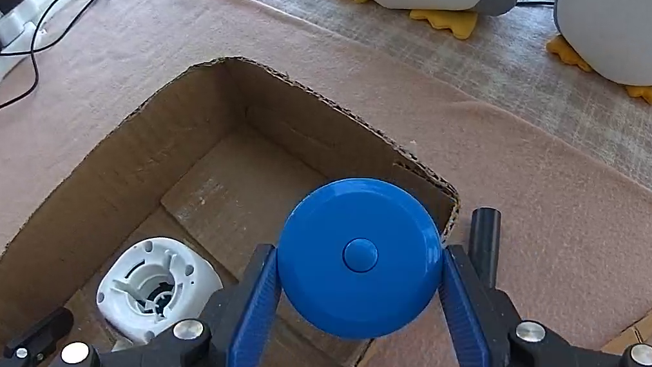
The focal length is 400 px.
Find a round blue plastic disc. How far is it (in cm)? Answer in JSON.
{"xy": [357, 249], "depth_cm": 10.9}
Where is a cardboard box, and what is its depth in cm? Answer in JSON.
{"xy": [214, 161], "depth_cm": 24.4}
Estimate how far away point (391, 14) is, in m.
0.333
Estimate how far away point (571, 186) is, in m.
0.226
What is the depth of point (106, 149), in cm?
19.0
